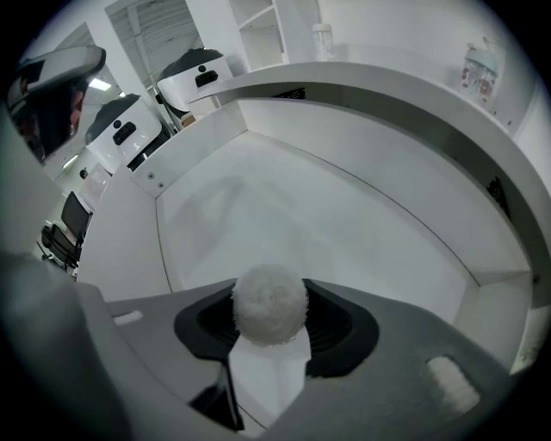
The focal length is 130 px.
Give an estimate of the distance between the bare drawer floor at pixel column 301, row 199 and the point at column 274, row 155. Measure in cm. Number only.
10.8

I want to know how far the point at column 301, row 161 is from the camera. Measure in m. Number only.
0.193

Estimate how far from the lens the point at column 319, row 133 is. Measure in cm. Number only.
15.9

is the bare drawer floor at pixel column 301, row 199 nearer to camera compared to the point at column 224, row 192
Yes.

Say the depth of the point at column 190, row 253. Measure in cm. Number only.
15.1

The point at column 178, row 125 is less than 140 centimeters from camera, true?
Yes.

